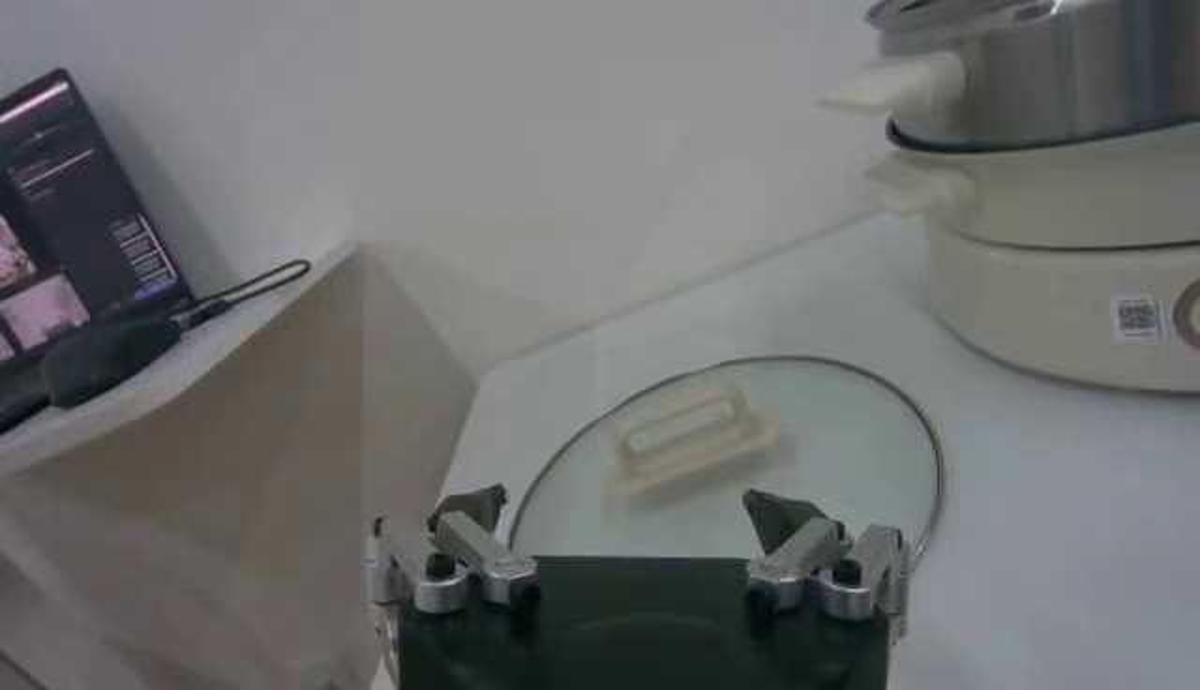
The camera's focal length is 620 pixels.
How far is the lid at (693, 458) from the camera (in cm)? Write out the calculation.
Physical span ≈ 27.5 cm
Edge pixels: (554, 458), (942, 458)
Span in the image = 942 - 554 = 388 px
Depth = focal length × physical span / span in the image = 620 × 27.5 / 388 = 43.9 cm
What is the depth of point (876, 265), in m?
0.558
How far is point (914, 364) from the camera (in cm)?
42.3
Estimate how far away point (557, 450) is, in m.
0.502
